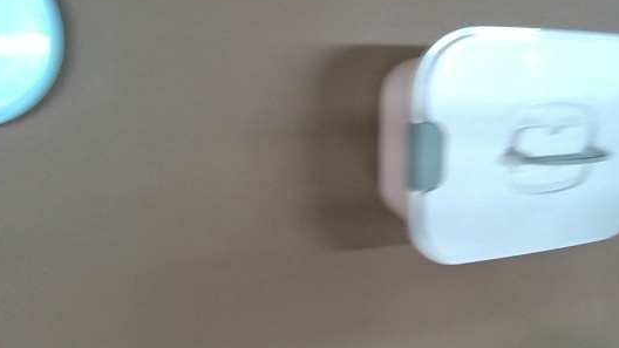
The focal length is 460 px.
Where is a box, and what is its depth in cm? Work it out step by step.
Position in the image: (537, 143)
Endpoints: (524, 28), (524, 253)
Span in the image = 253 − 28 = 225 px
Real span ≈ 24.1 cm
Depth = focal length × real span ÷ span in the image = 460 × 24.1 ÷ 225 = 49.3 cm
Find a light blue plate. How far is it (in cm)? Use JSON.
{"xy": [13, 35], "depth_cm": 41.2}
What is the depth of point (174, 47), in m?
0.467
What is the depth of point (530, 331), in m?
0.772
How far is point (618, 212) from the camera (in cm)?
55.4
